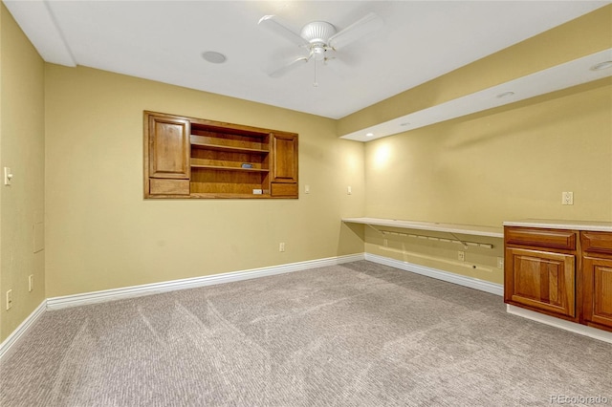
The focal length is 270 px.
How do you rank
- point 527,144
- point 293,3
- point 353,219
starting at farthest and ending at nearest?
point 353,219
point 527,144
point 293,3

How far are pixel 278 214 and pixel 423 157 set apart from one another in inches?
93.4

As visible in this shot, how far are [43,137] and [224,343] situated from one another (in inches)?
107

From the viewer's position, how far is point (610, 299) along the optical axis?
2.03 m

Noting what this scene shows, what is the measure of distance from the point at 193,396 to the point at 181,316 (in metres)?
1.20

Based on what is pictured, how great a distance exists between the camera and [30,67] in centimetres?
238

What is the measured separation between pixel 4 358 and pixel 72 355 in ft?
1.42

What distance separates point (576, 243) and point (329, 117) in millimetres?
3569

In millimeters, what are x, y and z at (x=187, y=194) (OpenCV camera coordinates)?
(-1518, -117, 3434)

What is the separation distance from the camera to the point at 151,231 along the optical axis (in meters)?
3.22

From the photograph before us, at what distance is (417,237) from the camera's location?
13.5 ft

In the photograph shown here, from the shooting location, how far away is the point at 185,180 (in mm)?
3406

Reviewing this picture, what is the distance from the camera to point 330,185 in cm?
469

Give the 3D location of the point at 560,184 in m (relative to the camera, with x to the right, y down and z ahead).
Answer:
(2.59, -0.19, 2.72)

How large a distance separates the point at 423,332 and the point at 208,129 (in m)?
3.48

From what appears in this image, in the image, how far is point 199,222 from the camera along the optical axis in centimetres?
353

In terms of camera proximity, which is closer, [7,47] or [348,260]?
[7,47]

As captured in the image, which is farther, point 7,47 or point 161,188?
point 161,188

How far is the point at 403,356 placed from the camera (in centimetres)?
191

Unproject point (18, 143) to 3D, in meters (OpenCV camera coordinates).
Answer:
(-2.33, -0.48, 2.17)

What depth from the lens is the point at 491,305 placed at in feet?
9.34

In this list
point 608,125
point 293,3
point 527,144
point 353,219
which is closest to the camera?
point 293,3

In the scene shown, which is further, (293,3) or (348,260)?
(348,260)
